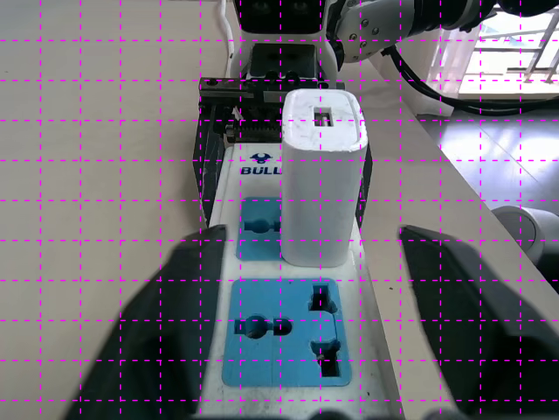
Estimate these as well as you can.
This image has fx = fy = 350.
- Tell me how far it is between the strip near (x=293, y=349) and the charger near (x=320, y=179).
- 5.0 cm
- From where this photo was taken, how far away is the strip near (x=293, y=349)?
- 10.0 cm
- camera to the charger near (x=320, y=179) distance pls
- 10.0 cm
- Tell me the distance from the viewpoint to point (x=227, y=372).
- 9.5 cm
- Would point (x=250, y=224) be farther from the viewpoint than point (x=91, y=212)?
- No
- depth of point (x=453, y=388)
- 7.9 cm
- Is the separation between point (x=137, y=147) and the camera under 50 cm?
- Yes
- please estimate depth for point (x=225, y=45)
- 42.6 cm
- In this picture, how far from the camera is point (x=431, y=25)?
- 27.4 cm
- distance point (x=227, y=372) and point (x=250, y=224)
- 5.9 cm
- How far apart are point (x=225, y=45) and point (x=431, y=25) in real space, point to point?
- 25.0 cm
